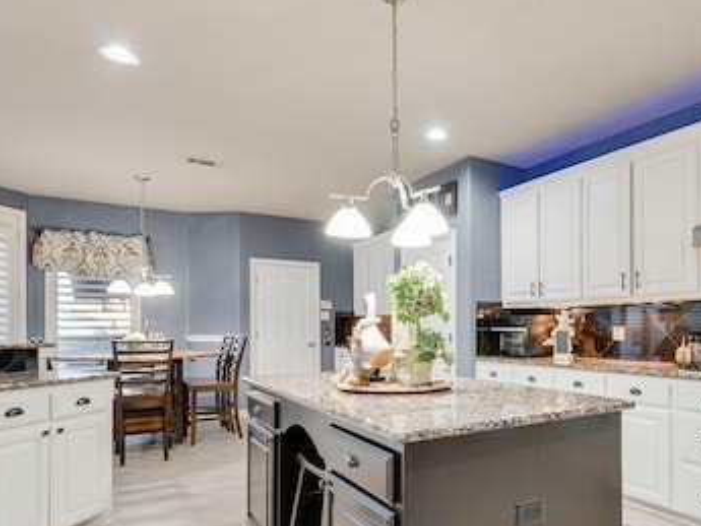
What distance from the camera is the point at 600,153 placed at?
13.4 ft

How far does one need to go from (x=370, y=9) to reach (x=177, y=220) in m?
5.54

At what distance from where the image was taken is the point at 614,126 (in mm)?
3944

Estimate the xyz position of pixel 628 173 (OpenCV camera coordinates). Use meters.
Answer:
(1.95, -0.63, 3.52)

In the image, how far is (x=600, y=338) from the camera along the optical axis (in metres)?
4.11

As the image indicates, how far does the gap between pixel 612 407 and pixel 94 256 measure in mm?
6707

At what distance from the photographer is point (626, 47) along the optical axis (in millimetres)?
2781

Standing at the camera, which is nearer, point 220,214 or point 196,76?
point 196,76

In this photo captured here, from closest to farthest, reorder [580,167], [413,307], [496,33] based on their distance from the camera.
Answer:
[413,307]
[496,33]
[580,167]

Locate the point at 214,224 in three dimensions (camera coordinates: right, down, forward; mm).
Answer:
(-1650, -444, 7630)

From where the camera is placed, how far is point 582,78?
10.4 ft

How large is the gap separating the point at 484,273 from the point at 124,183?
3.96 meters

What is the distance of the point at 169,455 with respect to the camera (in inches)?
200

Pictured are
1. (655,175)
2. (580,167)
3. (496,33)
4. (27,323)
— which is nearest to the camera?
(496,33)

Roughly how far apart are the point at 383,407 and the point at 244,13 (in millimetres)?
2006

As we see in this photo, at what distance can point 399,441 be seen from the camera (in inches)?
54.1

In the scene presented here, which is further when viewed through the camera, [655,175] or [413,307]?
[655,175]

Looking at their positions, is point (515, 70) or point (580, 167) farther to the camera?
point (580, 167)

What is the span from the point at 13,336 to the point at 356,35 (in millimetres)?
5376

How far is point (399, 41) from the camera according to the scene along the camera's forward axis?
2922mm

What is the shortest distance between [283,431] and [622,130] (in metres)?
3.37

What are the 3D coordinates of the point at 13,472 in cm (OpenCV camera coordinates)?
(-157, 103, 291)

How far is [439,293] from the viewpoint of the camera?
222cm
